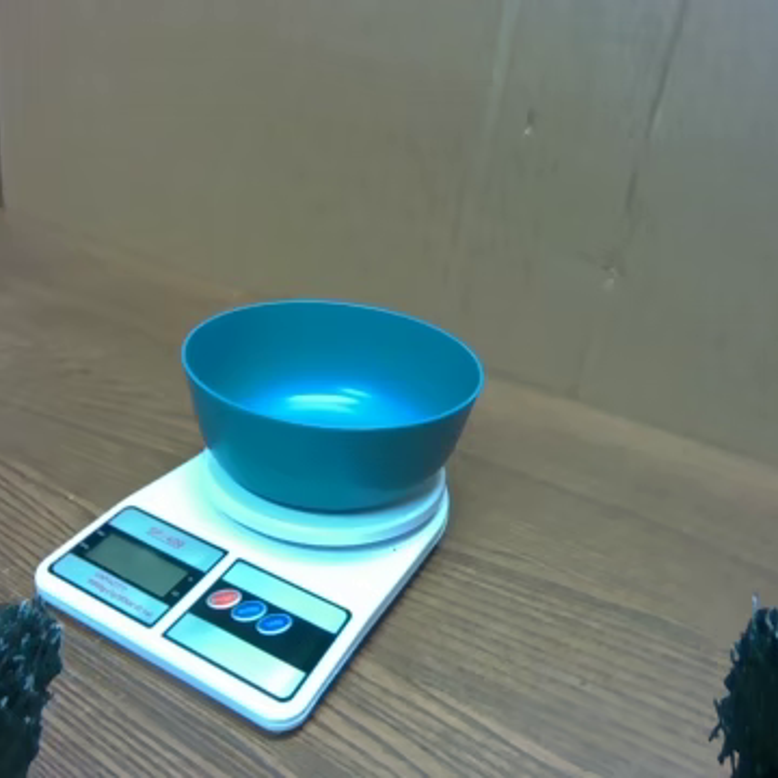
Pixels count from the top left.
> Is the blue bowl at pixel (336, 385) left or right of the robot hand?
left
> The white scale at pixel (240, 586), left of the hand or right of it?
left
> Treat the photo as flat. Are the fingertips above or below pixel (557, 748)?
above
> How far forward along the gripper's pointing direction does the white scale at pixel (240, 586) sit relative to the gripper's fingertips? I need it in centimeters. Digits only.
19.3
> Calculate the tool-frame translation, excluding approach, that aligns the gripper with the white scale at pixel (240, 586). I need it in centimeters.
left: 7.8, down: 15.6
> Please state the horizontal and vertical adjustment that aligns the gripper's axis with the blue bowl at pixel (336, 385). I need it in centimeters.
left: 4.6, down: 12.5
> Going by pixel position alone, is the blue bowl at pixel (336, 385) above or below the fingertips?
above
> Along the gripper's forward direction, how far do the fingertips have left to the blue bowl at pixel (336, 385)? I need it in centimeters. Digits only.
35.8
